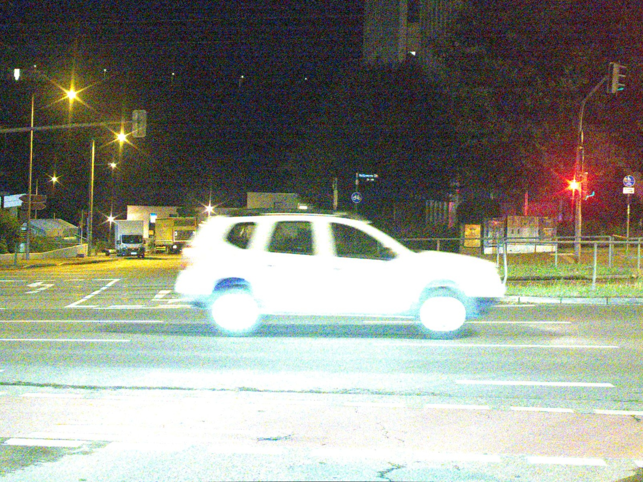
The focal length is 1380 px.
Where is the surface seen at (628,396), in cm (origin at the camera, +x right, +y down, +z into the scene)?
(284, 143, 1277)

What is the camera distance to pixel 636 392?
13075mm

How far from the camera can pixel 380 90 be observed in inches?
2313

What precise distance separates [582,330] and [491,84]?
34838 mm

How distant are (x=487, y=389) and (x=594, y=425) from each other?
2.27 metres

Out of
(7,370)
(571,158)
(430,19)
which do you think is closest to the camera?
(7,370)

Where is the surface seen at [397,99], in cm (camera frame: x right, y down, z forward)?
(324, -600, 5859)

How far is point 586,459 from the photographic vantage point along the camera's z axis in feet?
30.8

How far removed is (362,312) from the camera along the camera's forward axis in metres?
17.8

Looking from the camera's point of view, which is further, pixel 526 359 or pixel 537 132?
pixel 537 132

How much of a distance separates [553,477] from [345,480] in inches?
53.0

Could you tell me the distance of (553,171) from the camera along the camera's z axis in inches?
2030

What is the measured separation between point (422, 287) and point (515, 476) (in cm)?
939

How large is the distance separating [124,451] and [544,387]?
5288mm

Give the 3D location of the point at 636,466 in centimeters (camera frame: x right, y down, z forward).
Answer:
(208, 148, 910)

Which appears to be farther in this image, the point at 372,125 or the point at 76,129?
the point at 372,125

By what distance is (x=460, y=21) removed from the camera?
66.5m

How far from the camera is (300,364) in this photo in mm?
14986

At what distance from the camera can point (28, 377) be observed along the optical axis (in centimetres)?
1342

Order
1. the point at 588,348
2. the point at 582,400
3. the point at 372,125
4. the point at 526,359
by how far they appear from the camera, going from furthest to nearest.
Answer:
the point at 372,125 → the point at 588,348 → the point at 526,359 → the point at 582,400

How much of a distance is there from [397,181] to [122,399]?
4677 centimetres

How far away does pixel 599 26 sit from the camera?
55388 millimetres
